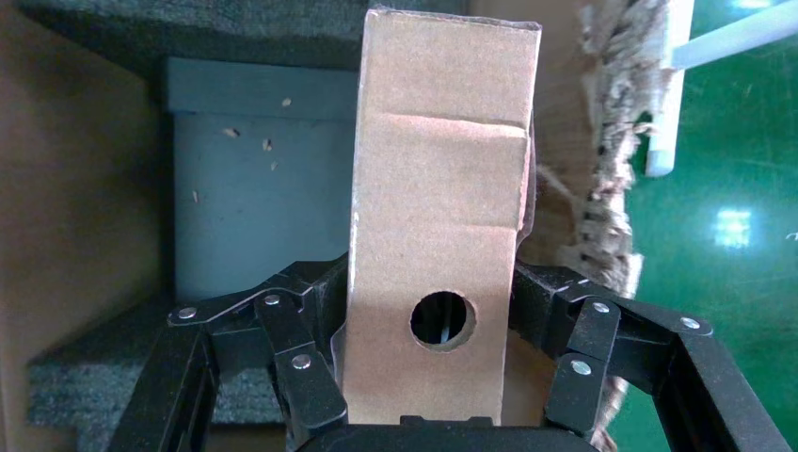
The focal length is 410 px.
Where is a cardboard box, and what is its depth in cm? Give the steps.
Position in the image: (444, 157)
Edges: (352, 214), (521, 226)
Apparent size = sqrt((521 - 352)^2 + (226 - 214)^2) = 169 px
Physical size ≈ 5.2 cm
Distance from the camera = focal length * physical size / apparent size = 410 * 5.2 / 169 = 12.6 cm
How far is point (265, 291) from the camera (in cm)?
11.4
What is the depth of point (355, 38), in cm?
26.4
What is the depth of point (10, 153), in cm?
24.5
